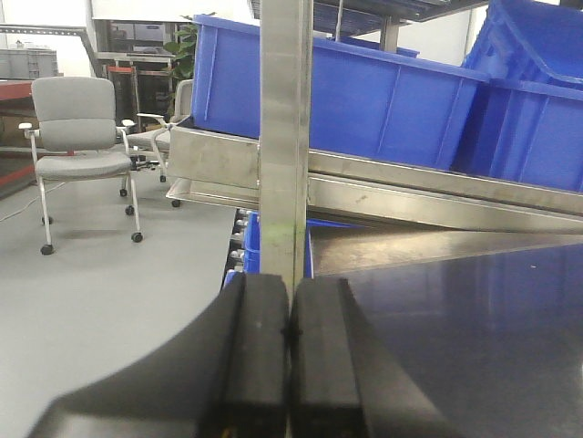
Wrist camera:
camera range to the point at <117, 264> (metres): 2.232
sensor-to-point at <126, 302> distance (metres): 1.884
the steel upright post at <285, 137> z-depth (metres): 0.587
